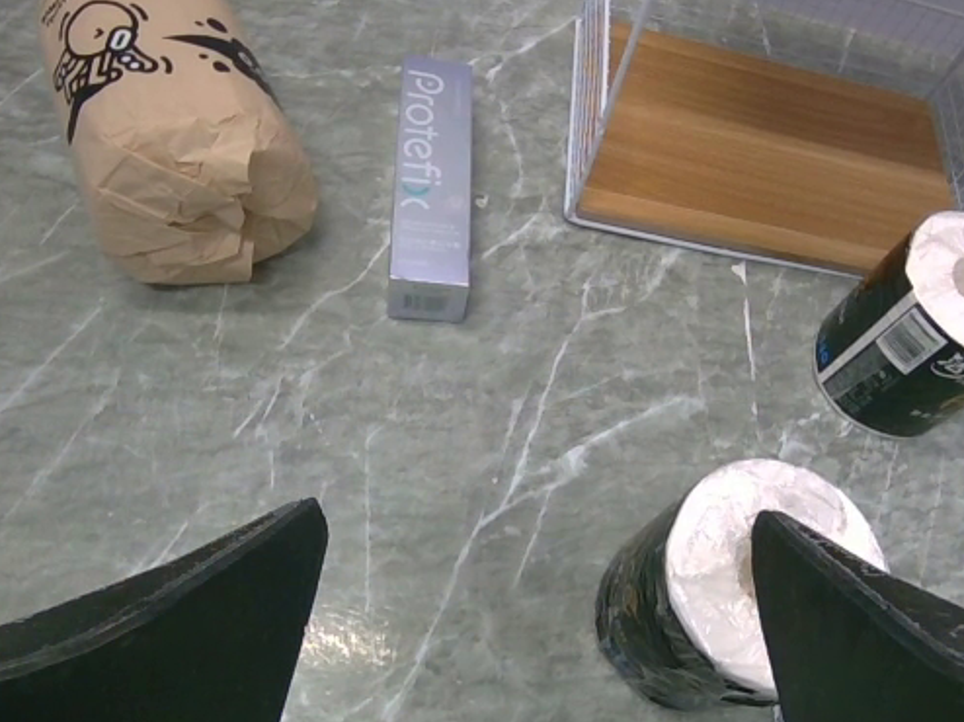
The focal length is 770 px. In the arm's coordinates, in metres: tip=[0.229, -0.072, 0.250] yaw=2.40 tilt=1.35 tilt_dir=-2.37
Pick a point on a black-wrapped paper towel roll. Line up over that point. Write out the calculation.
Black-wrapped paper towel roll: at (961, 311)
Going straight down, the gripper lands at: (420, 690)
Gap right in the picture ~ 0.255 m
Gap up in the picture ~ 0.190 m
Picture right, in the arm's axes = (cos(yaw), sin(yaw)) = (cos(2.40), sin(2.40)) = (-0.737, 0.675)
Picture up, in the arm's axes = (-sin(yaw), cos(yaw)) = (-0.675, -0.737)
Move = gap right * picture right + gap up * picture up = 0.255 * (-0.737, 0.675) + 0.190 * (-0.675, -0.737) = (-0.316, 0.032) m
Target = tip + move = (0.229, -0.072) + (-0.316, 0.032) = (-0.087, -0.040) m
Length of the move = sqrt((-0.316)**2 + 0.032**2) = 0.318 m
Already lined up (within 0.02 m)? 0.318 >= 0.02, so no
